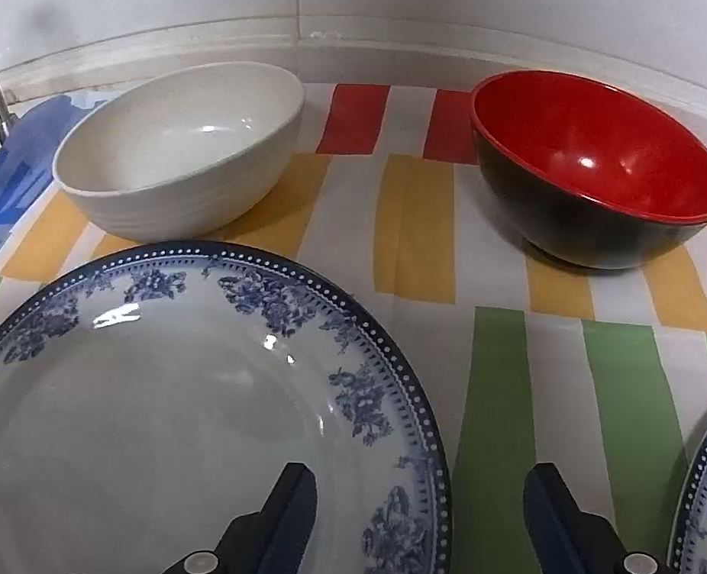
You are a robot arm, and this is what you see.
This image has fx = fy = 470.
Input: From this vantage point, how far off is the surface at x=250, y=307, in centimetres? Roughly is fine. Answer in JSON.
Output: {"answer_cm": 18}
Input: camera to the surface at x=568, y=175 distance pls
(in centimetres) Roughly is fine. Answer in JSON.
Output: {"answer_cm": 22}
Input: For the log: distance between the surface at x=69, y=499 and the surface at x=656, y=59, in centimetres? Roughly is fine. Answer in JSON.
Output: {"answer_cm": 41}
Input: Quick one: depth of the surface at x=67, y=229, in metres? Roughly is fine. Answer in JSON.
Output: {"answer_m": 0.24}
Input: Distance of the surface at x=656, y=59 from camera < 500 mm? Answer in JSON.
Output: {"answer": true}
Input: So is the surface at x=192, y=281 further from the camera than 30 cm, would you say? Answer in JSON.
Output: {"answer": false}
